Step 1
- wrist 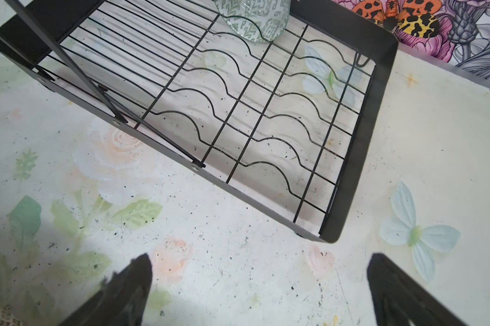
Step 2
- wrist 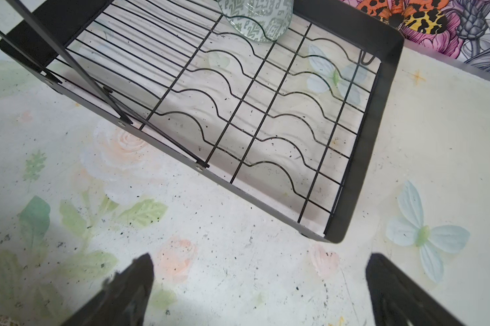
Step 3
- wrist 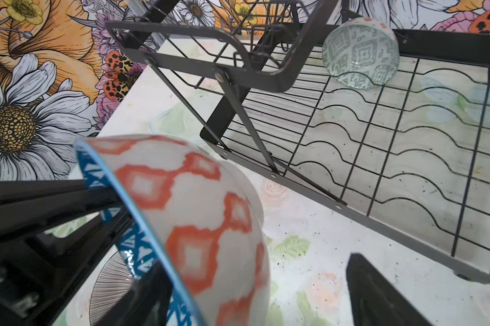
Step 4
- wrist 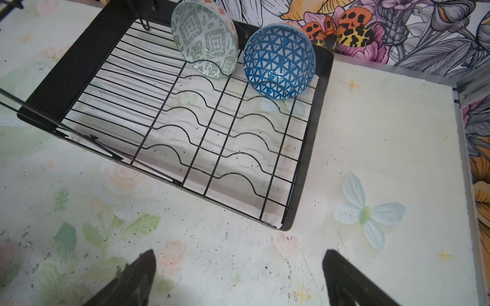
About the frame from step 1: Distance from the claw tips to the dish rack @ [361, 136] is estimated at 9in.
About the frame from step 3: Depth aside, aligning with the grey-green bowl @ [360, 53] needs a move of 7in right and 2in up.
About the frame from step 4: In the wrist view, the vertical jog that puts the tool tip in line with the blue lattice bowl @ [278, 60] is 4in up.
